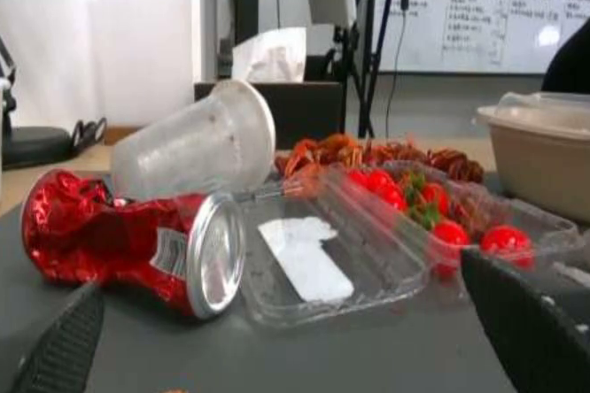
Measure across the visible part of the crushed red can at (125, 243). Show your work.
Real size ≈ 13.9 cm
Edge pixels: (21, 229), (242, 259)
Size in pixels = √((242 − 21)² + (259 − 229)²) = 223 px
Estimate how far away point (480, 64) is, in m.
2.422
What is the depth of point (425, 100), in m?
2.610
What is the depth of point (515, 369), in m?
0.097
